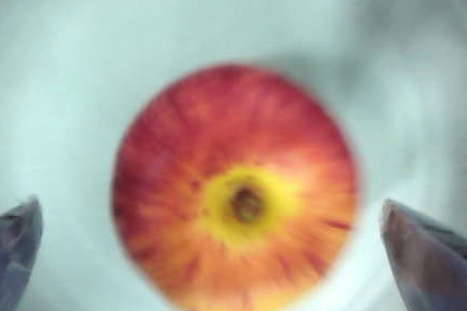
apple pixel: (235,191)
